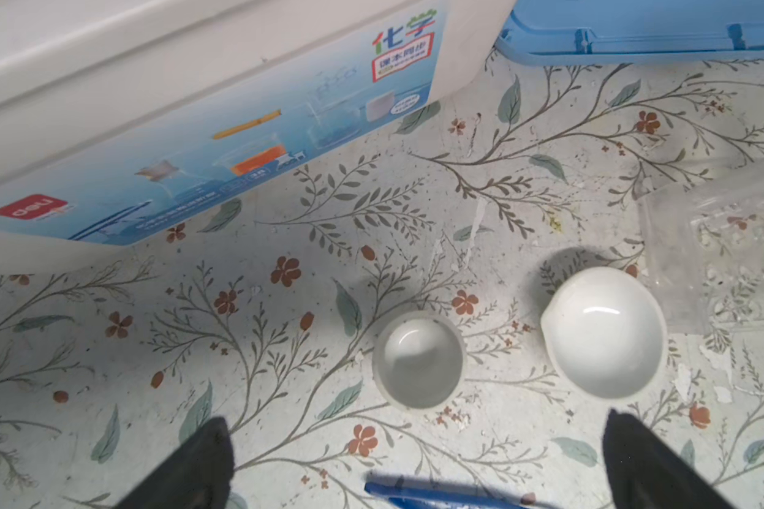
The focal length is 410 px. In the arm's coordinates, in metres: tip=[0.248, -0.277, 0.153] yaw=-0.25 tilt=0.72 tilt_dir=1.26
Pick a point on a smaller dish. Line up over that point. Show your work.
Smaller dish: pixel (420, 361)
Where the gripper would land: (399, 369)
Offset right in the picture ≈ 0.011 m
Offset up in the picture ≈ 0.005 m
Picture right, in the arm's axes = (cos(yaw), sin(yaw)) = (cos(-0.25), sin(-0.25)) = (0.969, -0.247)
Picture up, in the arm's axes = (-sin(yaw), cos(yaw)) = (0.247, 0.969)
Move = offset right · picture right + offset up · picture up = 0.011 · (0.969, -0.247) + 0.005 · (0.247, 0.969) = (0.012, 0.002) m
Target = tip + move = (0.248, -0.277) + (0.012, 0.002) = (0.260, -0.275) m
Length of the move = √(0.012² + 0.002²) = 0.012 m
Lined up before the move (within 0.02 m)? 0.012 < 0.02, so yes
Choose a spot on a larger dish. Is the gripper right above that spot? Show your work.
Larger dish: pixel (605, 333)
Where the gripper would land: (399, 369)
Offset right in the picture ≈ 0.114 m
Offset up in the picture ≈ 0.018 m
Picture right, in the arm's axes = (cos(yaw), sin(yaw)) = (cos(-0.25), sin(-0.25)) = (0.969, -0.247)
Picture up, in the arm's axes = (-sin(yaw), cos(yaw)) = (0.247, 0.969)
Move = offset right · picture right + offset up · picture up = 0.114 · (0.969, -0.247) + 0.018 · (0.247, 0.969) = (0.115, -0.011) m
Target = tip + move = (0.248, -0.277) + (0.115, -0.011) = (0.363, -0.288) m
Length of the move = √(0.115² + (-0.011)²) = 0.116 m
Lined up (within 0.02 m)? 0.116 ≥ 0.02, so no
